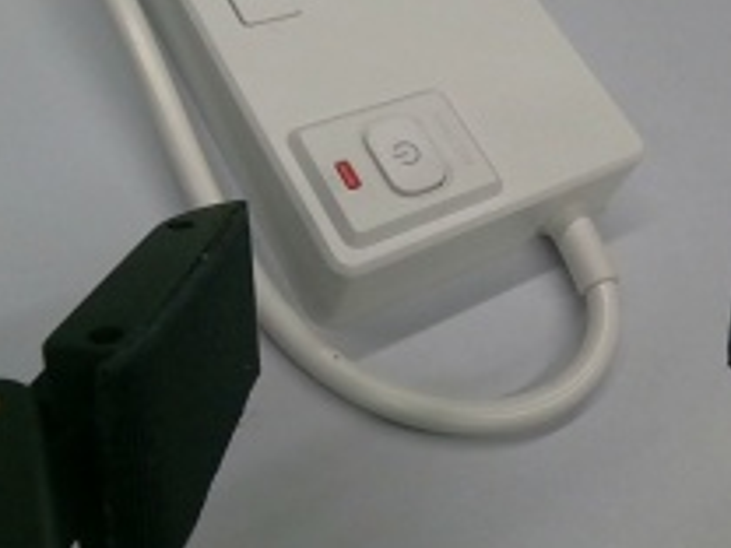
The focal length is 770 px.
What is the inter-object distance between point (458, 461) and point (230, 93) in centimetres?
9.0

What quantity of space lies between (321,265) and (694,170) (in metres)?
0.12

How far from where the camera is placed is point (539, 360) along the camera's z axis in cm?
17.1

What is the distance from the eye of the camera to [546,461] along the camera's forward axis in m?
0.16

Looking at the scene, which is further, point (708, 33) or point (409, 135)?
point (708, 33)

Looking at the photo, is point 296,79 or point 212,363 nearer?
point 212,363

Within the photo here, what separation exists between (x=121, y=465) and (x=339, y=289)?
0.08 metres

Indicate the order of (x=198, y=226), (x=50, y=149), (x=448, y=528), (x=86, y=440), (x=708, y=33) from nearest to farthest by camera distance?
(x=86, y=440) → (x=198, y=226) → (x=448, y=528) → (x=50, y=149) → (x=708, y=33)

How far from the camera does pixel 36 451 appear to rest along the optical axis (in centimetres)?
7.0

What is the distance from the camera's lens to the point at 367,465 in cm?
15.3

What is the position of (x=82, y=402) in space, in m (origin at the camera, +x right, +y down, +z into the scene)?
(-0.027, 0.012, 0.076)

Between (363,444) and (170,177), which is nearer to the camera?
(363,444)

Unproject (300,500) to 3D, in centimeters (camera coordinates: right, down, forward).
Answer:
(-1.2, 4.3, 14.7)

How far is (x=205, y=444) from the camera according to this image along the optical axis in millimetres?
89

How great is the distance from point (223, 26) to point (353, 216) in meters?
0.05

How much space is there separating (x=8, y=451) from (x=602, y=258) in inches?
5.30

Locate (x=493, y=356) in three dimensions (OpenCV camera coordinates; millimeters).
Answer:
(29, 18, 170)

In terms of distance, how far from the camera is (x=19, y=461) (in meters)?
0.07

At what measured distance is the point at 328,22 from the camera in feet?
0.56

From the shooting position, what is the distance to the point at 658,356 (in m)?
0.18

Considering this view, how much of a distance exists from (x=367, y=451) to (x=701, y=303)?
0.310ft

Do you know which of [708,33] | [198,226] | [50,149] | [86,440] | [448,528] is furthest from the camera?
[708,33]

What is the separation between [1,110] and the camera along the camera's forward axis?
0.17m
